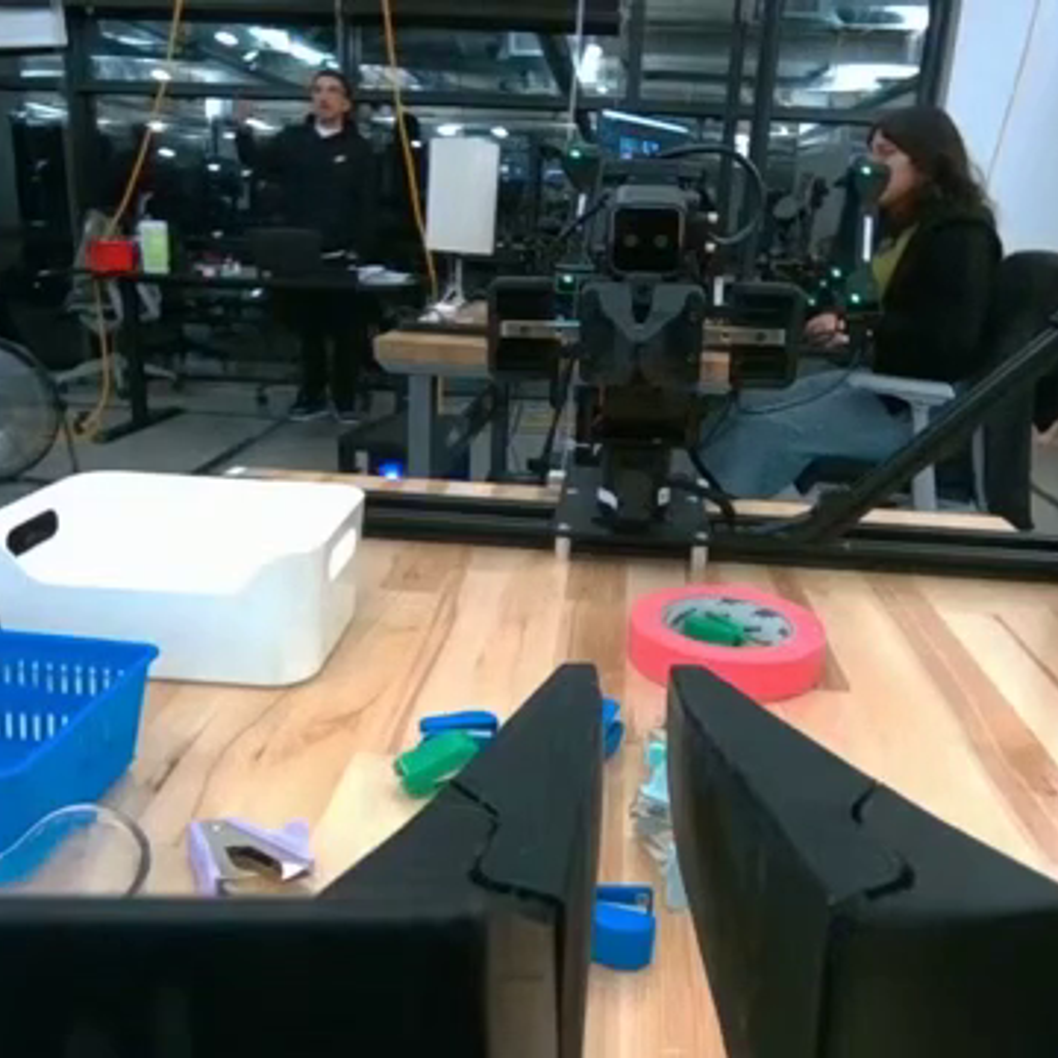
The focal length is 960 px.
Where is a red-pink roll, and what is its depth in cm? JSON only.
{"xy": [774, 671], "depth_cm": 53.1}
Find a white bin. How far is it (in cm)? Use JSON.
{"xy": [213, 592], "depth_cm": 50.0}
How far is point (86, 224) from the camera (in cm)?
430.5
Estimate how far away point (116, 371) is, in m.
4.539
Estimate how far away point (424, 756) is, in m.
0.436
